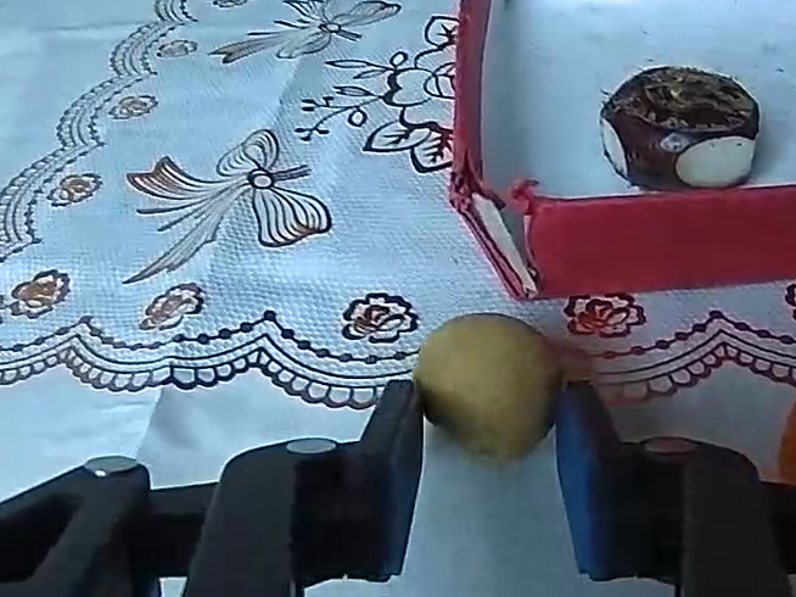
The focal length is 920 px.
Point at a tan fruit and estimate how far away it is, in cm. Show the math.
Pixel: (488, 386)
Edge pixels: (467, 451), (503, 314)
Size in pixels = √((503 - 467)² + (451 - 314)²) = 142 px
Real size ≈ 2.5 cm
Distance from the camera = focal length · real size / size in pixels = 920 · 2.5 / 142 = 16.2 cm
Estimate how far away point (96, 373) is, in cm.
20.0
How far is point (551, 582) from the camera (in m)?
0.150
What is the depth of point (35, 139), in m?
0.300
